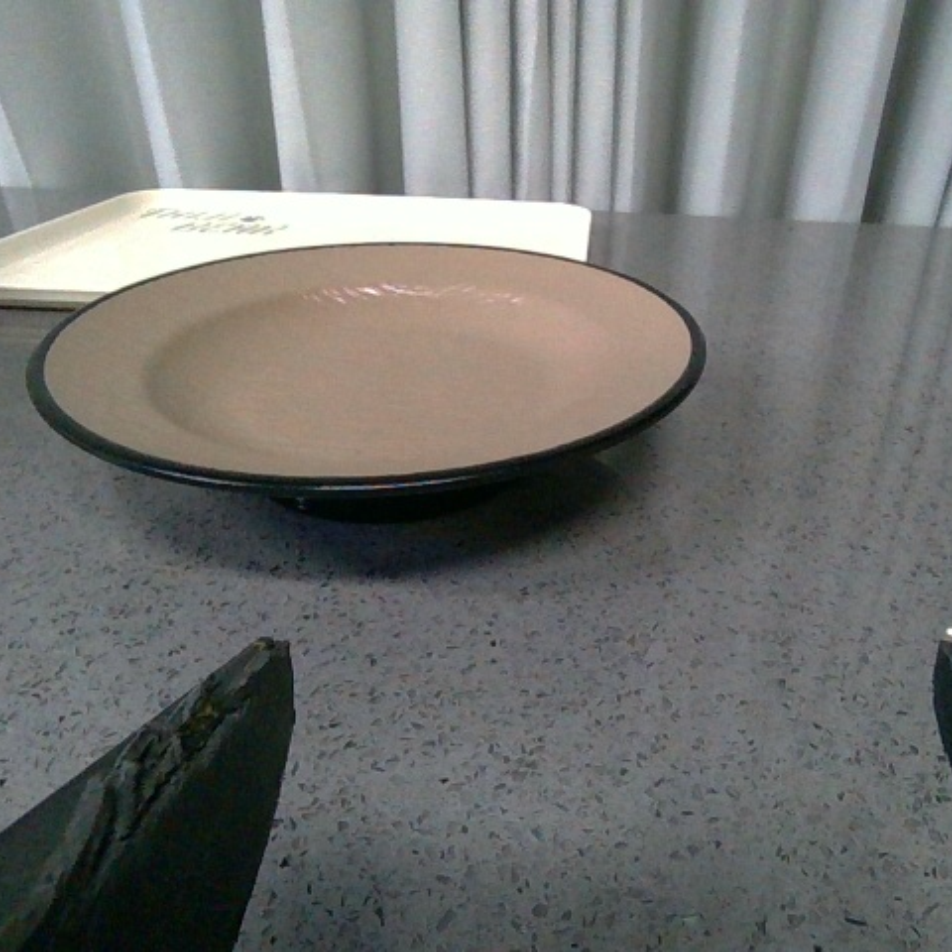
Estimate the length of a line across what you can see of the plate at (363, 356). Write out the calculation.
Real span ≈ 19.8 cm
Edge pixels: (28, 380), (697, 380)
Span in the image = 697 - 28 = 669 px
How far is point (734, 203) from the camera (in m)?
0.69
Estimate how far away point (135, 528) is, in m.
0.26
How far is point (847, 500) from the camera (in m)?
0.28
